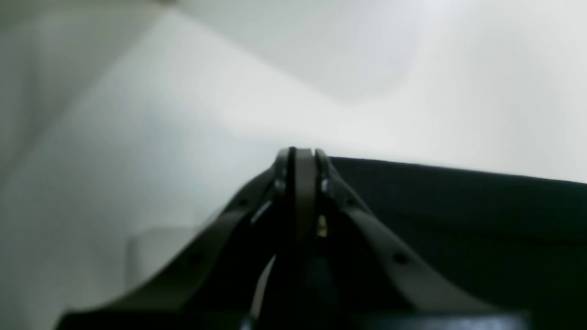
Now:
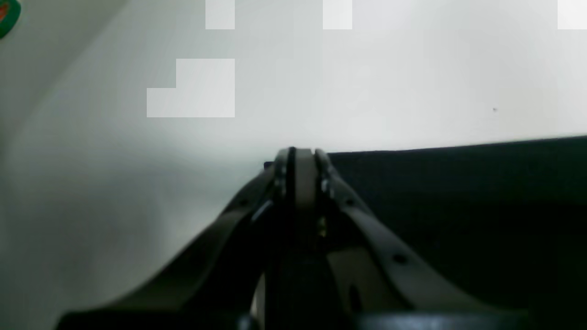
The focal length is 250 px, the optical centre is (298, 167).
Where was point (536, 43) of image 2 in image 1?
out of view
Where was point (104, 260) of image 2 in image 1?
out of view
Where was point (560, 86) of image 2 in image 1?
out of view
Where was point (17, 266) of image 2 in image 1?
out of view
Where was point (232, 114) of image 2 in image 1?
hidden
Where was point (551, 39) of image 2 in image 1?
out of view
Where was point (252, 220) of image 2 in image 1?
on the gripper
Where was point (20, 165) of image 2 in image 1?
out of view
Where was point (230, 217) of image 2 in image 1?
on the gripper
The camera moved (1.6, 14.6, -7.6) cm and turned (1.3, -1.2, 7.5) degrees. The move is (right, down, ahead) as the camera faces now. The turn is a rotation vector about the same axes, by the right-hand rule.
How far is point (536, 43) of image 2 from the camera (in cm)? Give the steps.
Match in image 1: out of view, so can't triangulate
Depth ≈ 23.1 cm
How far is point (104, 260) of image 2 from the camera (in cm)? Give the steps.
Match in image 1: out of view, so can't triangulate
Depth ≈ 22.9 cm
